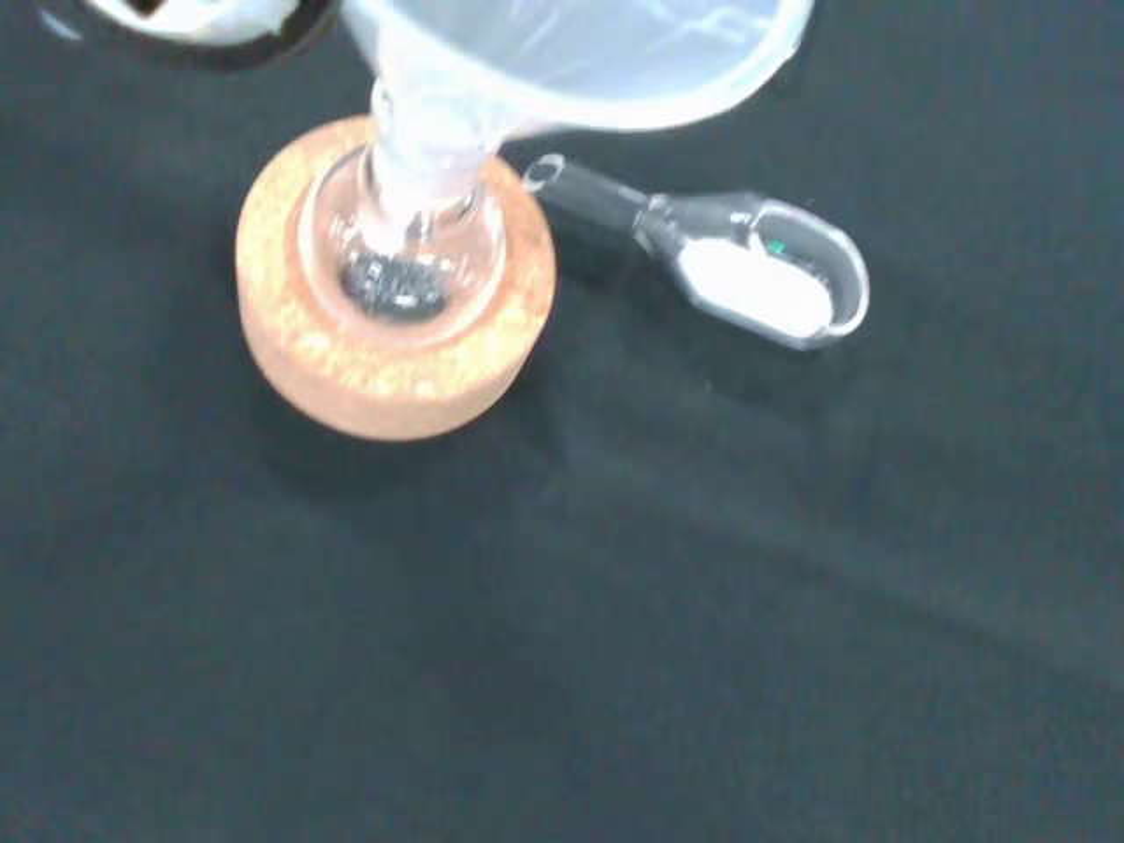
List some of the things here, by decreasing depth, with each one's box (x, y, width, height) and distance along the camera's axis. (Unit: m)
1. white powder: [678, 237, 156, 102], 0.320 m
2. glass weighing funnel: [523, 153, 346, 198], 0.320 m
3. round cork ring: [235, 116, 322, 325], 0.255 m

